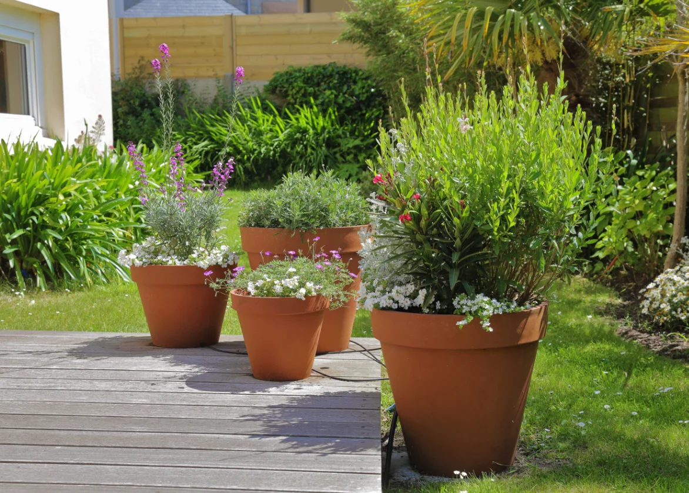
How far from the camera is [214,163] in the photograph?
10.3 metres

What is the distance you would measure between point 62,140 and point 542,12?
189 inches

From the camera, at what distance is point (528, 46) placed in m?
5.81

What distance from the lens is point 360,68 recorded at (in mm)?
11234

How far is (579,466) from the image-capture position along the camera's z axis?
267cm

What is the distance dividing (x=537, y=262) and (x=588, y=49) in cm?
454

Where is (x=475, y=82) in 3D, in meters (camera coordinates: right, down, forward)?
(1.37, -1.71, 7.34)

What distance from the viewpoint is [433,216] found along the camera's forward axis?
2.51 meters

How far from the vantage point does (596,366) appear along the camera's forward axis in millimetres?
3971

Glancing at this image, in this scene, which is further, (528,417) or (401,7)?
(401,7)

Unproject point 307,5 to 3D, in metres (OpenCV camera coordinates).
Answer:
(-0.78, -5.01, 14.61)

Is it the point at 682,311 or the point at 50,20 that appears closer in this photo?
the point at 682,311

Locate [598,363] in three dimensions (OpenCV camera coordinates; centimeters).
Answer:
(145, 67, 402)

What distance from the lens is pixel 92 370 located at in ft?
10.4

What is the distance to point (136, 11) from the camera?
2248 cm

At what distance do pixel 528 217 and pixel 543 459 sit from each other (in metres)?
0.98

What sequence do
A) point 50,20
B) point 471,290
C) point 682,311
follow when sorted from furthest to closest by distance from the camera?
point 50,20, point 682,311, point 471,290

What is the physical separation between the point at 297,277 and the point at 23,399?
118 cm

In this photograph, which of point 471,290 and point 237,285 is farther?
point 237,285

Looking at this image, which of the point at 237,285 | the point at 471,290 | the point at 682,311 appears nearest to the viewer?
the point at 471,290

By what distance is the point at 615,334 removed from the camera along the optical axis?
183 inches

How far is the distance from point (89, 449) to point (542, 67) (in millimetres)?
5371

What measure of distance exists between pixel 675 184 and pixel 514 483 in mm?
3910
